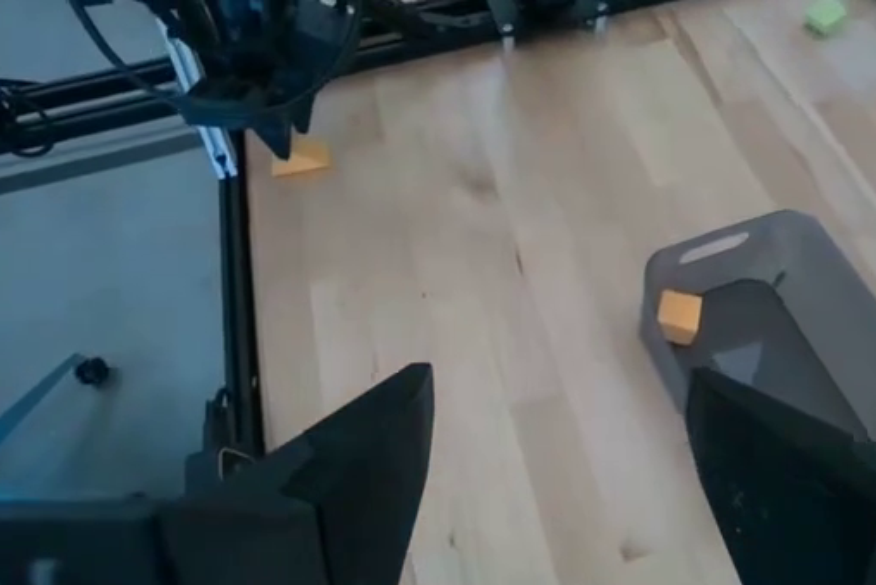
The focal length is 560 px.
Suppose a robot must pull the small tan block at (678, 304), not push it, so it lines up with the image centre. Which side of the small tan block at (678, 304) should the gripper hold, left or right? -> left
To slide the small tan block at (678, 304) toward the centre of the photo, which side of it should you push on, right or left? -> right
